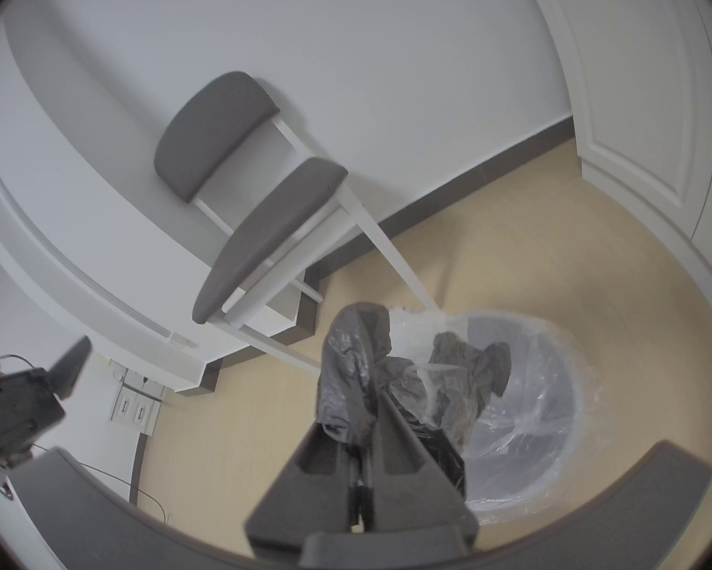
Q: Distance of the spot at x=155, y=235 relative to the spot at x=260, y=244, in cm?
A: The spot at x=155, y=235 lies at a distance from the spot at x=260, y=244 of about 43.8 cm.
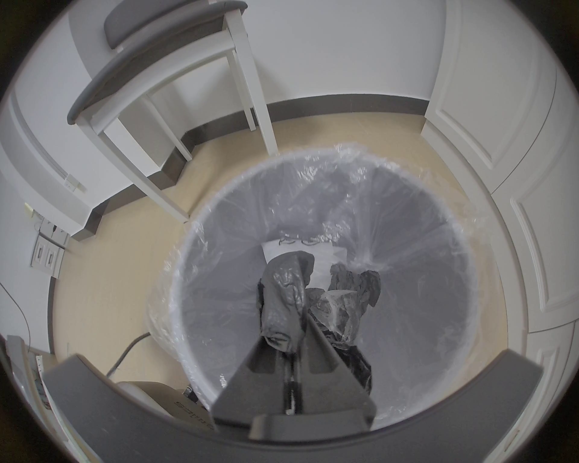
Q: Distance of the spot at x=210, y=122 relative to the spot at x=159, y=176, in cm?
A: The spot at x=210, y=122 lies at a distance from the spot at x=159, y=176 of about 33.7 cm.
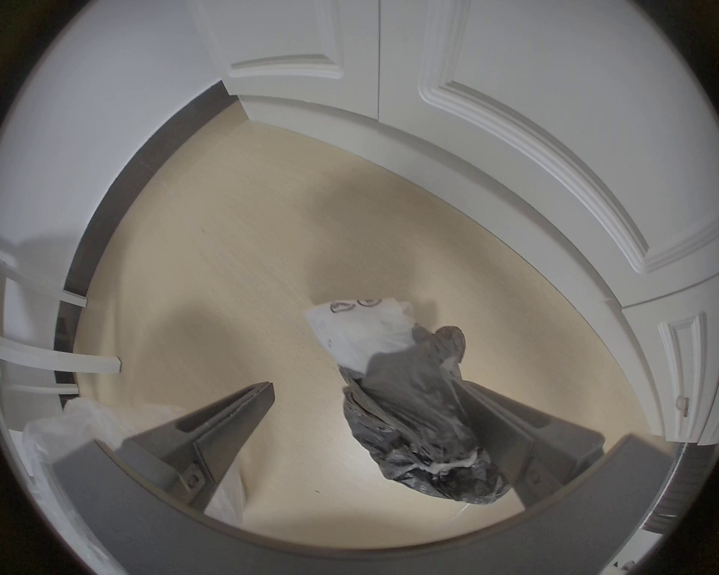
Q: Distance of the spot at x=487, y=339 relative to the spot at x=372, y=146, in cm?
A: The spot at x=487, y=339 lies at a distance from the spot at x=372, y=146 of about 30.9 cm.
